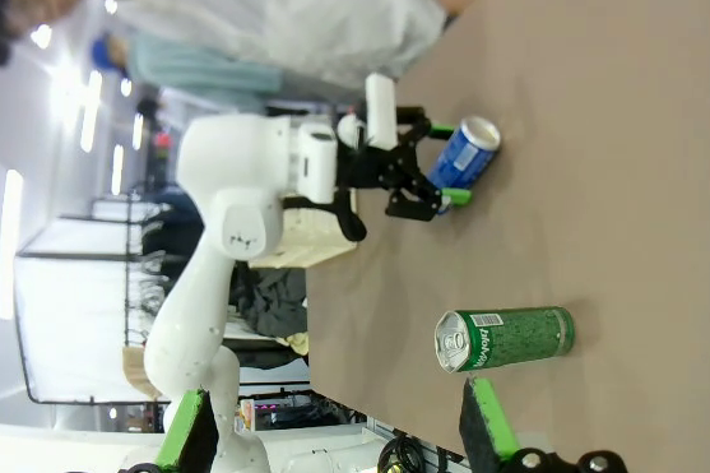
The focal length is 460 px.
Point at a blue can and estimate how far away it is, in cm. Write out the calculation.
Pixel: (472, 145)
Edge pixels: (448, 143), (484, 167)
Size in the image = sqrt((484 - 448)**2 + (167 - 143)**2) = 43 px
Actual size ~ 5.0 cm
Distance from the camera = focal length * actual size / size in the image = 460 * 5.0 / 43 = 53.5 cm
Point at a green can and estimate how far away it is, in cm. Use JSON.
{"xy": [472, 339], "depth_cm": 35.1}
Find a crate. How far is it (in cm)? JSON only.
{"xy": [314, 240], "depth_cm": 89.8}
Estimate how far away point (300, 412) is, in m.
2.796
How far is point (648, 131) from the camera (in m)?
0.308
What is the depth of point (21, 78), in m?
2.530
